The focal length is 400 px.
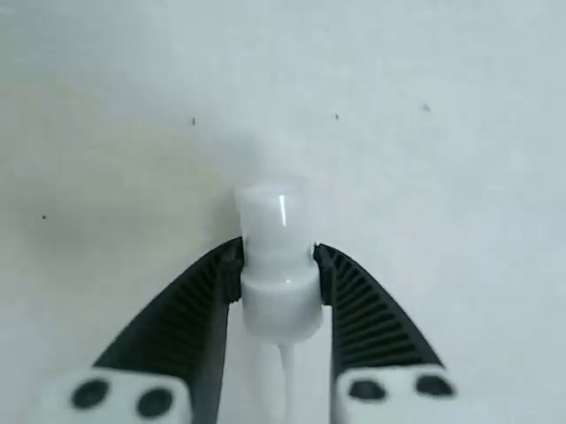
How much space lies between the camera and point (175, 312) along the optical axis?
0.099 metres

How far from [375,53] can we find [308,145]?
32 millimetres

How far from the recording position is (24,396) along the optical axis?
142 millimetres

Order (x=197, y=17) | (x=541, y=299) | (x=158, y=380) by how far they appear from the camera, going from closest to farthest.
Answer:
1. (x=158, y=380)
2. (x=197, y=17)
3. (x=541, y=299)

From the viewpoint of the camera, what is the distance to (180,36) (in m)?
0.109

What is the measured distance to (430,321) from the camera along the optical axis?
14.5 cm

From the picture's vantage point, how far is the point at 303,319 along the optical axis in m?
0.122

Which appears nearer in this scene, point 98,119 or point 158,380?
point 158,380

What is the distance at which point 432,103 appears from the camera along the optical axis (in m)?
0.121

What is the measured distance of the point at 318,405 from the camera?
6.09 inches

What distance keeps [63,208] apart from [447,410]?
0.115 m

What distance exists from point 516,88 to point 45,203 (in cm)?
14.7

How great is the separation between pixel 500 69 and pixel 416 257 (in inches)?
2.51

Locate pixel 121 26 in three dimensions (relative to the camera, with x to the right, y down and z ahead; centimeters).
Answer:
(-4.6, -5.0, 10.7)

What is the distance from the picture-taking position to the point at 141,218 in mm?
124

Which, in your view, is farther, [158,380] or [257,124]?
[257,124]

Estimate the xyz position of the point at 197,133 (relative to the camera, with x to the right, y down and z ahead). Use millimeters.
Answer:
(-28, -23, 118)

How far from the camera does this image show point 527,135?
127 millimetres

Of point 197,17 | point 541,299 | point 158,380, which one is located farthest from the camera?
point 541,299

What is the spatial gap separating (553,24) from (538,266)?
80mm

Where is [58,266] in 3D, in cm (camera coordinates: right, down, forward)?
(-7.4, 1.7, 12.7)

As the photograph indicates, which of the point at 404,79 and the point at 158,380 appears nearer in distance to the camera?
the point at 158,380

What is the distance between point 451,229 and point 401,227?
0.056 feet
